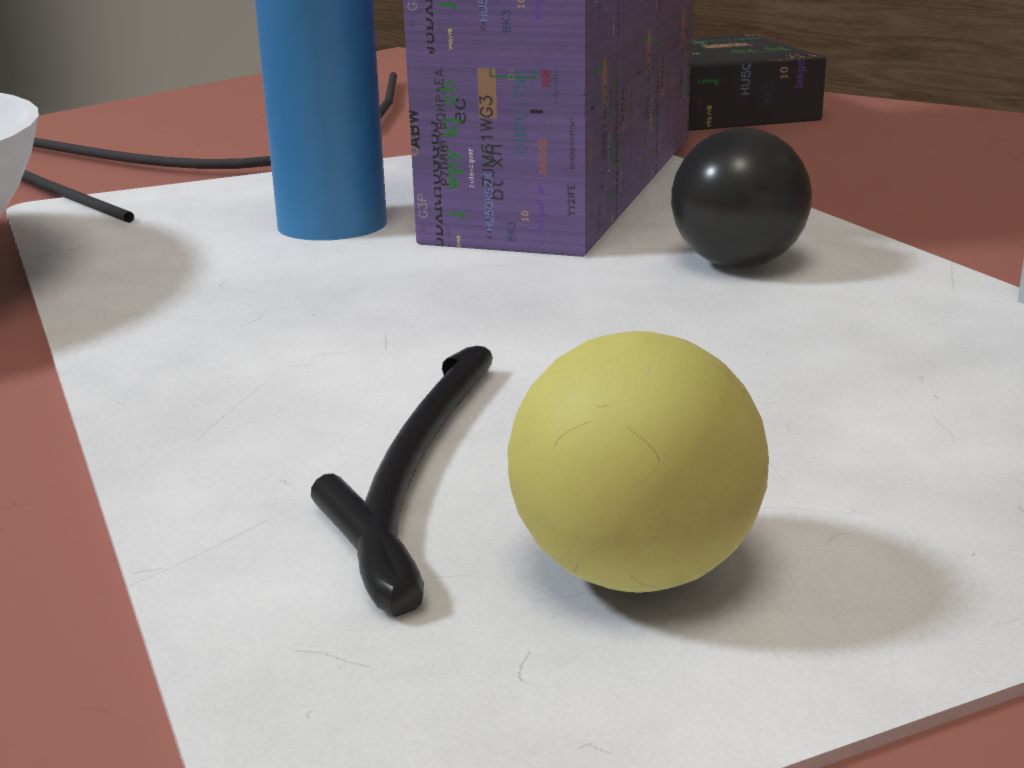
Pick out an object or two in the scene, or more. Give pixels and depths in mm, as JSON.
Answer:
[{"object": "ball", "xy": [638, 461], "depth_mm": 189}]

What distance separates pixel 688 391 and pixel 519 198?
7.80 inches

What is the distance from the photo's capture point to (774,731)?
7.04 inches

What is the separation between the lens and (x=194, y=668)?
19.6cm

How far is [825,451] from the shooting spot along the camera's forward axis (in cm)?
25.9

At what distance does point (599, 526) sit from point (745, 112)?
0.400 metres

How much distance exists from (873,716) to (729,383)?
0.054 m

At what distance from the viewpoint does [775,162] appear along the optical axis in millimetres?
347

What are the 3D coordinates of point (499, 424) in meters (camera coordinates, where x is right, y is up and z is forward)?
(-0.003, -0.009, 0.275)

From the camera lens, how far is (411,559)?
0.213 metres

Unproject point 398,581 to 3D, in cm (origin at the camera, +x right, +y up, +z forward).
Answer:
(-1.8, -3.2, 20.5)

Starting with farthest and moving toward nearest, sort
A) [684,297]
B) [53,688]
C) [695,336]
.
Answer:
[684,297], [695,336], [53,688]

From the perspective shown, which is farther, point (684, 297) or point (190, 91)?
point (190, 91)

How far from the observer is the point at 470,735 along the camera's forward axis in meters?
0.180

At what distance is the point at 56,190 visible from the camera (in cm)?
46.2

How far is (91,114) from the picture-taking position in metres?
0.619

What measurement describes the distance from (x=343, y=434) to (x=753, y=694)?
0.117 metres
